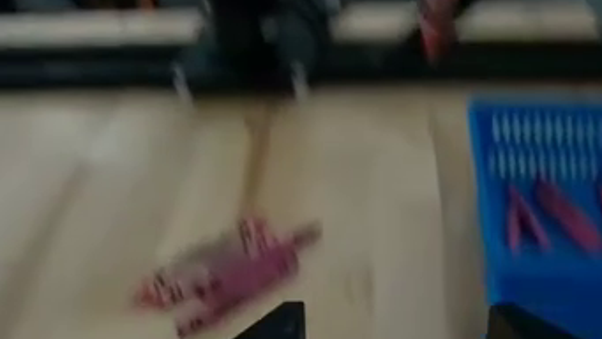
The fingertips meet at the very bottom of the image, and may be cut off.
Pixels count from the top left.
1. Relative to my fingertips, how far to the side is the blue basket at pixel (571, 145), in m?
0.141 metres to the right
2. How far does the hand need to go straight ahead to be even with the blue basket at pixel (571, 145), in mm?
around 294 millimetres
